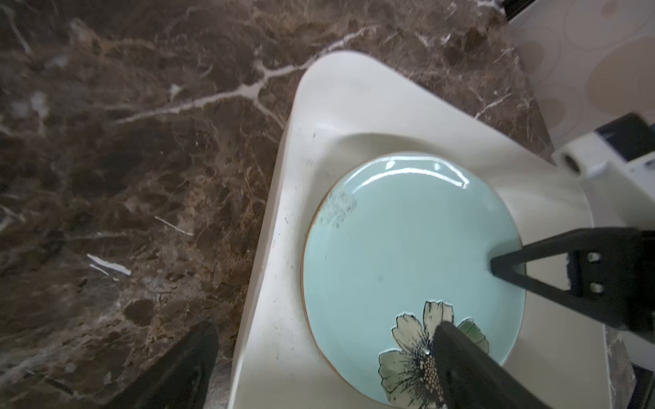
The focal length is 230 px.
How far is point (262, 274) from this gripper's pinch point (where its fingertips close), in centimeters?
9.8

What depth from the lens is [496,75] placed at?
0.37 meters

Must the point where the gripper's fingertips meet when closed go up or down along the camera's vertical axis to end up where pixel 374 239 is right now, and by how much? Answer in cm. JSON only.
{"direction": "up", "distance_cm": 2.2}

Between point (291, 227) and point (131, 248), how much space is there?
0.11 meters

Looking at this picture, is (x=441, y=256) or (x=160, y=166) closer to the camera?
(x=160, y=166)

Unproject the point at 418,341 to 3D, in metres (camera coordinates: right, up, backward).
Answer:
(0.082, -0.111, -0.199)

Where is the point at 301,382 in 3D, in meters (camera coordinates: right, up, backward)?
(-0.019, -0.132, -0.181)

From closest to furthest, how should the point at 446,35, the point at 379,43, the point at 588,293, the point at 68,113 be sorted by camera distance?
1. the point at 68,113
2. the point at 588,293
3. the point at 379,43
4. the point at 446,35

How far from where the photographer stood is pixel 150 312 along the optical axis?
15.5 centimetres

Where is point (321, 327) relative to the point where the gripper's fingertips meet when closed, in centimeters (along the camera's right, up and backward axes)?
(-0.1, -4.1, -9.0)

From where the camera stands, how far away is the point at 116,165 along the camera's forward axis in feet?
0.52

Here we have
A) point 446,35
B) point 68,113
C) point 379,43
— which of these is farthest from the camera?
point 446,35

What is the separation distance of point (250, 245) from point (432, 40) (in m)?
0.35

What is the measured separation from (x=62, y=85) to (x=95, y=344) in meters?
0.16

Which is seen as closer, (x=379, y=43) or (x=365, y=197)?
(x=365, y=197)

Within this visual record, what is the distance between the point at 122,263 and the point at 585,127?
698 mm

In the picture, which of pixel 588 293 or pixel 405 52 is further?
pixel 405 52

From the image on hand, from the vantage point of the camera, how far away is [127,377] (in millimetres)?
146

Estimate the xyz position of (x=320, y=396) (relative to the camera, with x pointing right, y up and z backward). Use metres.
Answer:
(-0.003, -0.145, -0.185)

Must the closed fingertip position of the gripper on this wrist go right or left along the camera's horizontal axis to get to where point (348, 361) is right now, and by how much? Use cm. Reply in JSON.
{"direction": "right", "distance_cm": 2.0}

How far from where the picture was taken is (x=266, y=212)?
0.19 metres

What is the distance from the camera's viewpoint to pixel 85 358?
0.14 meters

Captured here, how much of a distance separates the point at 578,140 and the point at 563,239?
76mm

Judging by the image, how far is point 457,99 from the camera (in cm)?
32.0

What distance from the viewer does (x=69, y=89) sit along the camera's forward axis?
6.08 inches

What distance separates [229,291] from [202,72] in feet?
0.55

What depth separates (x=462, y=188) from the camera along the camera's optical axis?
209 mm
